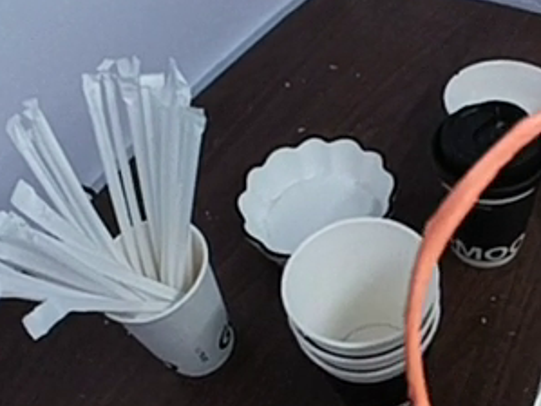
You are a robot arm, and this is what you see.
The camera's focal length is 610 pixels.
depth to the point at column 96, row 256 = 14.8 inches
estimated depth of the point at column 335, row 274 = 14.5 inches
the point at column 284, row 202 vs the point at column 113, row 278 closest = the point at column 113, row 278
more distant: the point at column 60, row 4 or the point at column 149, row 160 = the point at column 60, row 4
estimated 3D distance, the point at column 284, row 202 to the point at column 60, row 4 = 12.2 inches
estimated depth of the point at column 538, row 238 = 19.1 inches
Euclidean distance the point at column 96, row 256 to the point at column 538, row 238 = 14.0 inches
